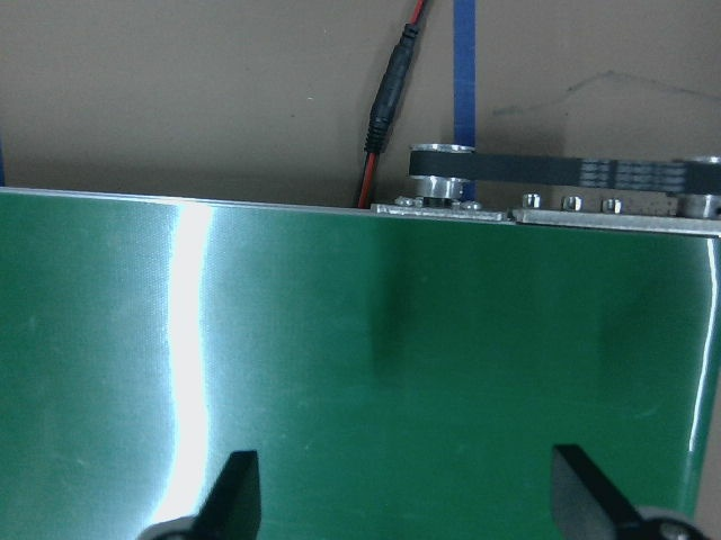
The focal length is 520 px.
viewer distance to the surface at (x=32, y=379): 8.3 inches.
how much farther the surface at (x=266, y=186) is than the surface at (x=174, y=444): 2.0 inches.
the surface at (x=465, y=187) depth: 9.9 inches.
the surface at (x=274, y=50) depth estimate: 9.9 inches.
